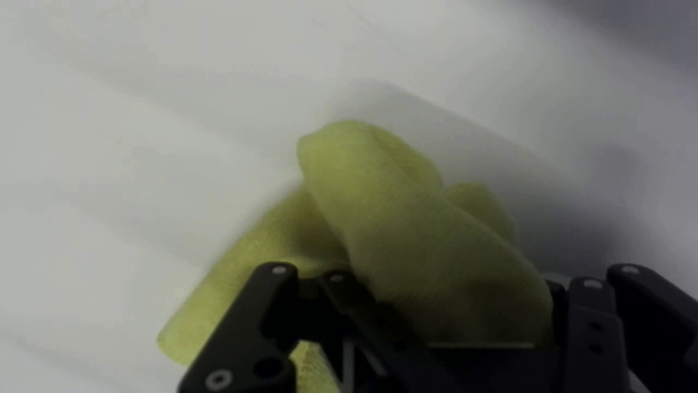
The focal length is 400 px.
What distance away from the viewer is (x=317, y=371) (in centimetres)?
11.9

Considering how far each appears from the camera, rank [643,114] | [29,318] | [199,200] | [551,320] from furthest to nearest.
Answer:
[29,318]
[199,200]
[643,114]
[551,320]

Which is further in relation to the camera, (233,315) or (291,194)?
(291,194)

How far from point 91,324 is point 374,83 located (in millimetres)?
174

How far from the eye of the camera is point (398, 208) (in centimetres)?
12.0

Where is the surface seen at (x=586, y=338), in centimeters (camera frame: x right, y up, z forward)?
(5.2, -3.1, 8.8)

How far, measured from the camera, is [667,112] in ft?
0.47

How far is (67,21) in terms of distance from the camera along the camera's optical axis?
16.0cm

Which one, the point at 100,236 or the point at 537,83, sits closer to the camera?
the point at 537,83

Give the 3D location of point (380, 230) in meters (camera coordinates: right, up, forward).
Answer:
(0.009, -0.009, 0.119)

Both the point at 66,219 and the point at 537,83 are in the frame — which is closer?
the point at 537,83

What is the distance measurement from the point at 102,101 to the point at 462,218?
151 mm

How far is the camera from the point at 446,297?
109 millimetres

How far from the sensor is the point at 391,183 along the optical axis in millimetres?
124

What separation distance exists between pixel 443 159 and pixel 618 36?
0.07m

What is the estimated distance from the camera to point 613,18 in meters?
0.14

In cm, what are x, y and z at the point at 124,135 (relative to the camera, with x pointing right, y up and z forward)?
(-9.5, 2.7, 16.8)

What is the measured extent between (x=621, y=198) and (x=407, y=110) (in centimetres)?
8.8

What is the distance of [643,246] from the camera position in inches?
6.14

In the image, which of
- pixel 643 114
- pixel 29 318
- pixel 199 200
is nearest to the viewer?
pixel 643 114

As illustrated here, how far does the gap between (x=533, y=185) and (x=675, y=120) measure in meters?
0.05

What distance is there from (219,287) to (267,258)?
0.94 inches

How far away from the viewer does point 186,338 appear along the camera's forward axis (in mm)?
157
